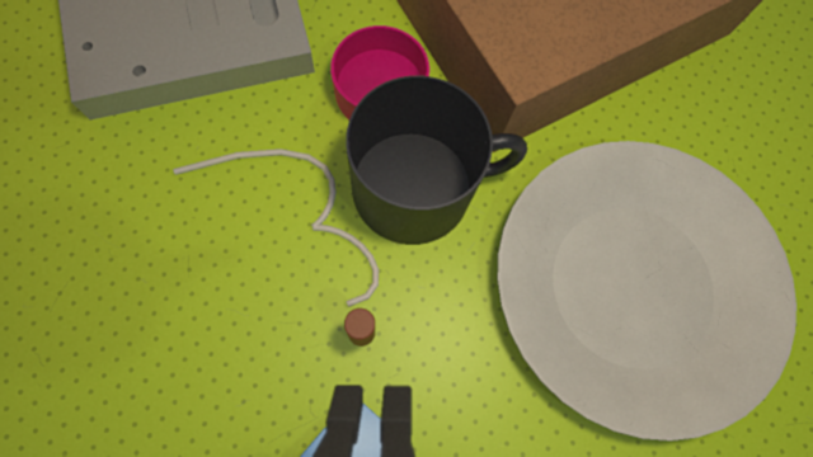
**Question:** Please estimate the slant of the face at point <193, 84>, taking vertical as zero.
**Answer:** 0 degrees.

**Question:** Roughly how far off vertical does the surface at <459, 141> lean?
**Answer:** 0 degrees.

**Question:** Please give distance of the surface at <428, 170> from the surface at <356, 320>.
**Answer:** 13.3 cm.

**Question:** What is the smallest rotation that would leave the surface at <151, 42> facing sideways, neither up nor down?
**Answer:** 90 degrees.

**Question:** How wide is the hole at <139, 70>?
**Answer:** 0.9 cm.

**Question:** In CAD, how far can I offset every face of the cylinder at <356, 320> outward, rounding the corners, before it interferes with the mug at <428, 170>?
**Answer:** 5.7 cm.

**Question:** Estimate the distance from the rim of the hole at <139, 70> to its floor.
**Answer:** 1.0 cm.

